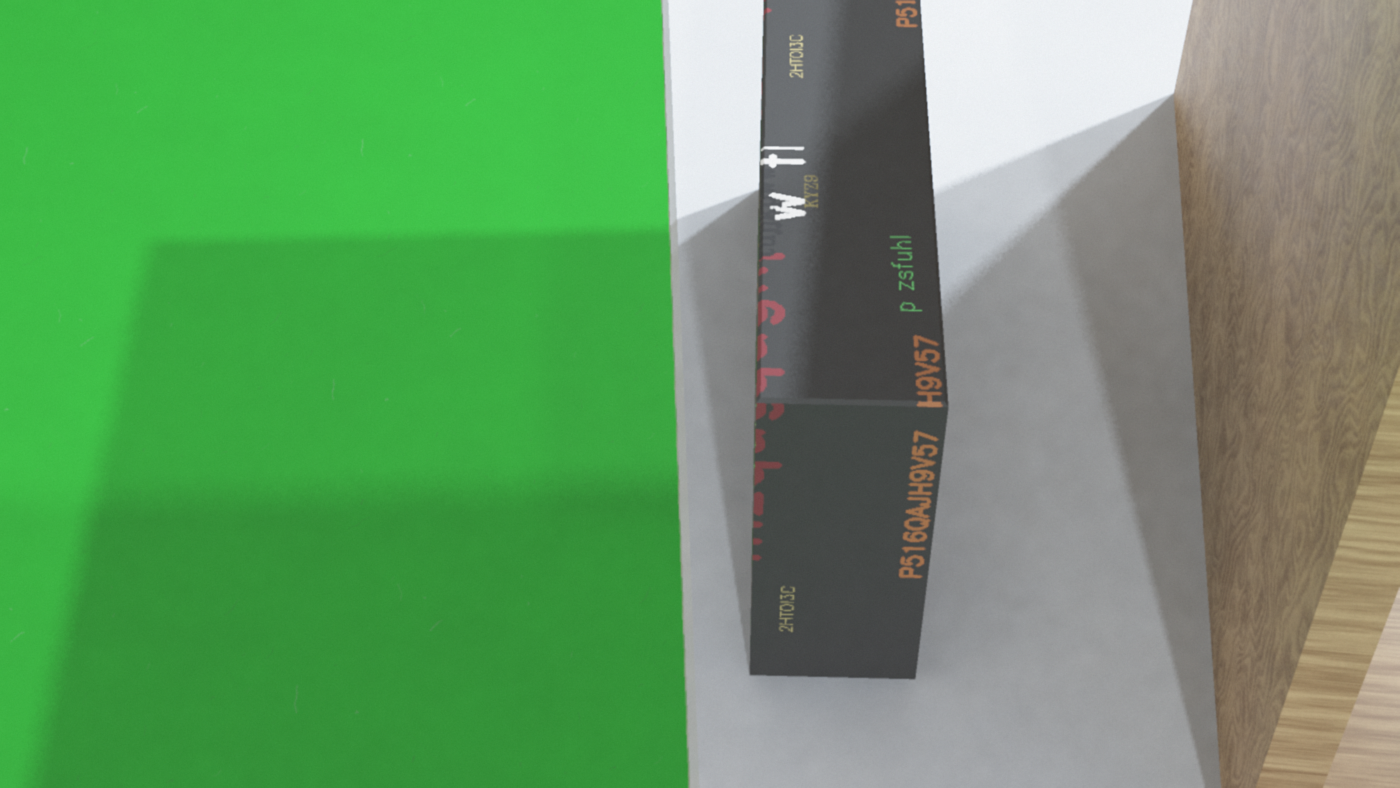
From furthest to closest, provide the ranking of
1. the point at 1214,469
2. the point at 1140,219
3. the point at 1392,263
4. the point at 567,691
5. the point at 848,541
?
1. the point at 567,691
2. the point at 1140,219
3. the point at 1214,469
4. the point at 848,541
5. the point at 1392,263

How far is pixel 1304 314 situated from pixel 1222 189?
0.12m

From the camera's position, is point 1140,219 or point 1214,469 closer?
point 1214,469

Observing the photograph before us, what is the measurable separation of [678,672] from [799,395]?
0.86 metres

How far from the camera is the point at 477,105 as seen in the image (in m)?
1.63

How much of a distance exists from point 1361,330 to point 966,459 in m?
0.17

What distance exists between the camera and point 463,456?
4.527ft

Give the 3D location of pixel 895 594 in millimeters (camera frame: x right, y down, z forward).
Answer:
(43, 44, 458)

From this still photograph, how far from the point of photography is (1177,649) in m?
0.49

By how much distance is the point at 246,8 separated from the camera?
5.640ft

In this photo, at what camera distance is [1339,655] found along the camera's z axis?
390mm

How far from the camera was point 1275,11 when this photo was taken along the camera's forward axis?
471 mm

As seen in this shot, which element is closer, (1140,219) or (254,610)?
(1140,219)

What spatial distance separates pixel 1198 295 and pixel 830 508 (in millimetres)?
159

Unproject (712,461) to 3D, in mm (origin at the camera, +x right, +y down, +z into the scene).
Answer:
(3, 17, 528)

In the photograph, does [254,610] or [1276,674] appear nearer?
[1276,674]

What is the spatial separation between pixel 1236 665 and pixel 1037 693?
47mm

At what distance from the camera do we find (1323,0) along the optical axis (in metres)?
0.42

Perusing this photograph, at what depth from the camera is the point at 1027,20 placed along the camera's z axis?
654mm

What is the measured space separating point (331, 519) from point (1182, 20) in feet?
2.67

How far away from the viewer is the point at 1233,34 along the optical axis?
20.72 inches

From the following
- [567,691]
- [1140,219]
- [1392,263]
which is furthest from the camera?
[567,691]

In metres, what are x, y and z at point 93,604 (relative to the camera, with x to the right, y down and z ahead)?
(-0.373, 0.130, 1.296)
